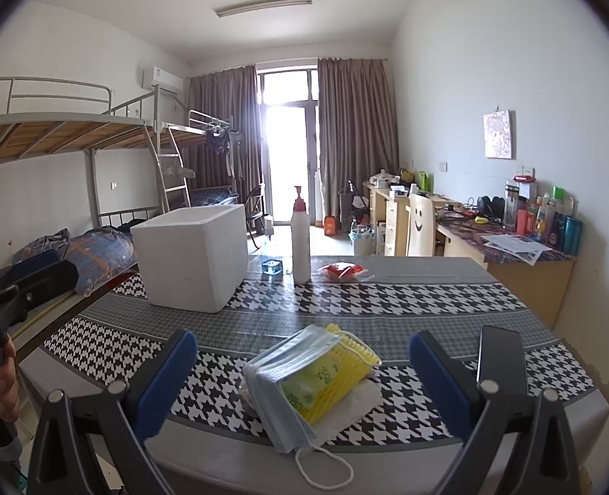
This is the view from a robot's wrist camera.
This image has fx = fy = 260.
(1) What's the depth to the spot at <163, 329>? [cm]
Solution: 37.1 centimetres
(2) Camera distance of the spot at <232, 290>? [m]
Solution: 0.484 metres
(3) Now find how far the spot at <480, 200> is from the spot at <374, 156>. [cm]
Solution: 276.6 centimetres
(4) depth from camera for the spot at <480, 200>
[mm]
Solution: 1166 millimetres
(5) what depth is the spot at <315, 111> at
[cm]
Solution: 370.8 centimetres
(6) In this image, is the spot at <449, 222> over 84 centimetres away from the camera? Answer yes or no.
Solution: yes
